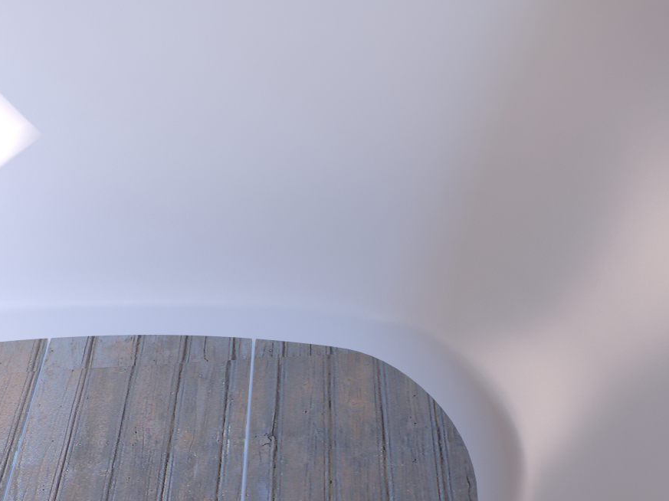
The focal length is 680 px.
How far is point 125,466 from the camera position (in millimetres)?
1131

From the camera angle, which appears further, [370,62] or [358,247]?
[358,247]

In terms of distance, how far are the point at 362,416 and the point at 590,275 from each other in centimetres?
44

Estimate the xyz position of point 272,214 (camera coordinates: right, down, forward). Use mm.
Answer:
(-106, -61, 1171)

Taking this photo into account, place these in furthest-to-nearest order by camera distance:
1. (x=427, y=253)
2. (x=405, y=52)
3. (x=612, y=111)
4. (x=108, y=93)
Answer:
(x=427, y=253) → (x=108, y=93) → (x=405, y=52) → (x=612, y=111)

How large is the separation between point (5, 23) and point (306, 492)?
0.84 m

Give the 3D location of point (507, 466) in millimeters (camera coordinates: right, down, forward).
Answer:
(269, 335, 1054)

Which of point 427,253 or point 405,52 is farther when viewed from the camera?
point 427,253

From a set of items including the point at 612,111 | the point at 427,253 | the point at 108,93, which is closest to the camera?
the point at 612,111

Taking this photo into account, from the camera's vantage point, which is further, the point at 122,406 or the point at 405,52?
the point at 122,406

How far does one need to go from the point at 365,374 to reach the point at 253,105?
50cm

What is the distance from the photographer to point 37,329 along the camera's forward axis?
4.28 feet

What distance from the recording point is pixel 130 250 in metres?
1.25

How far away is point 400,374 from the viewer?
3.90 feet

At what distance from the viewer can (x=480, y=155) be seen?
1.01 meters

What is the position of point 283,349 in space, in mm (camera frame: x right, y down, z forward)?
(-93, 180, 1240)

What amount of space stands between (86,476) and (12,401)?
0.22m

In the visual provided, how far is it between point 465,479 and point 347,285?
0.38 m

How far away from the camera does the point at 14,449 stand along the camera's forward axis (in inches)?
45.9

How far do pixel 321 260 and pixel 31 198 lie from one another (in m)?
0.51

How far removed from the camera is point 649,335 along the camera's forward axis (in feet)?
2.91

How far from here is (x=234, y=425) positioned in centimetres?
116

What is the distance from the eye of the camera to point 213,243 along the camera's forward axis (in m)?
1.22
